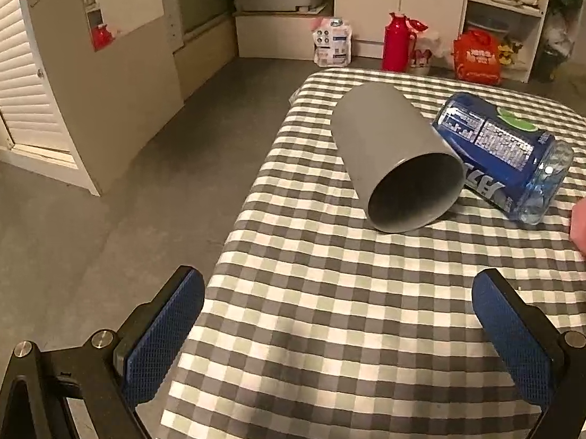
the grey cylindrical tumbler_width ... 62 mm
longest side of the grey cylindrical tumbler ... 114 mm
